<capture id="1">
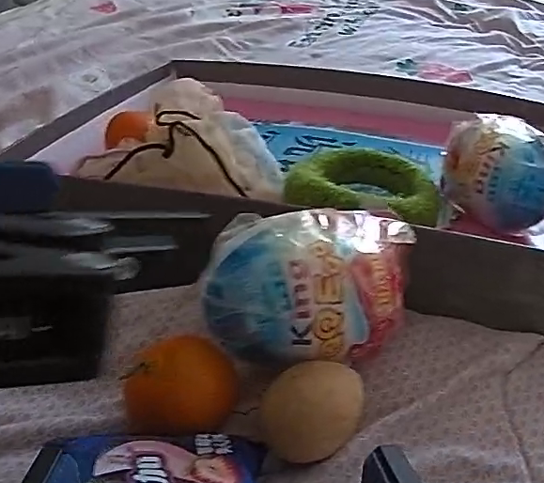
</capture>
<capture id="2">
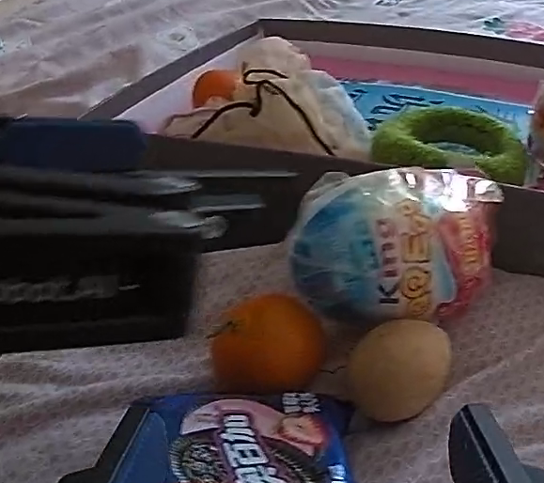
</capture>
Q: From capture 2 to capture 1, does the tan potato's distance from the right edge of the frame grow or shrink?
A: grow
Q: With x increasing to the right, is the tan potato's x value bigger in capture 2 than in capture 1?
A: yes
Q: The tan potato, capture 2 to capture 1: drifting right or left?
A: left
